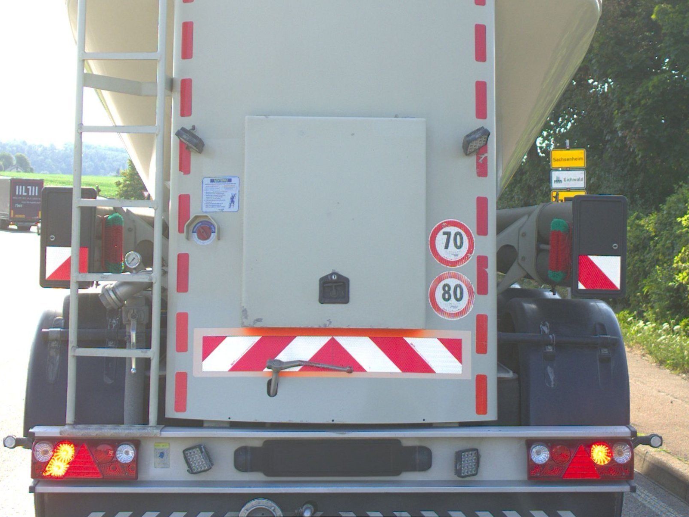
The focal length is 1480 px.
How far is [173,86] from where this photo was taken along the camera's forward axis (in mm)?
6578

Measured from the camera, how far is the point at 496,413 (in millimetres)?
5939

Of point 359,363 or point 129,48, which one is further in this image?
point 129,48

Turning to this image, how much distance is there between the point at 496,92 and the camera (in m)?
6.07

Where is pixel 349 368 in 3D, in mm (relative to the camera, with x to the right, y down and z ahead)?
(22, 431, 5816)

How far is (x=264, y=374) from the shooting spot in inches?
229

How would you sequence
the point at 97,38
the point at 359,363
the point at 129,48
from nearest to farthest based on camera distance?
the point at 359,363, the point at 129,48, the point at 97,38

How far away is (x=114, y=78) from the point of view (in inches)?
261

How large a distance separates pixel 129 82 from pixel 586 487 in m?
2.76

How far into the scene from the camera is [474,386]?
5.98m

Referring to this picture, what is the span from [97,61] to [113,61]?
0.34 metres

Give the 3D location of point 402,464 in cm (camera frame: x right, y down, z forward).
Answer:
(23, 82, 592)

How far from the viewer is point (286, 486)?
19.2 feet

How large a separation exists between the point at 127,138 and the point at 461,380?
2418mm

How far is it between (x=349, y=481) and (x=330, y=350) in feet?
1.71

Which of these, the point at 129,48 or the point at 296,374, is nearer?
the point at 296,374

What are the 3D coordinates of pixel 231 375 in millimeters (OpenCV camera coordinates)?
(-446, 459, 5839)

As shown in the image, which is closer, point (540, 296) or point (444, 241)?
point (444, 241)

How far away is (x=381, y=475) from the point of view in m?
5.87

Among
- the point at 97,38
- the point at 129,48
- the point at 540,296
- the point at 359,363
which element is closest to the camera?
the point at 359,363

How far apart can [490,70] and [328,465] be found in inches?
68.4

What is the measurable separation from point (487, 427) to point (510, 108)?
161 cm

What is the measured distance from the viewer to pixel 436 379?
586 centimetres
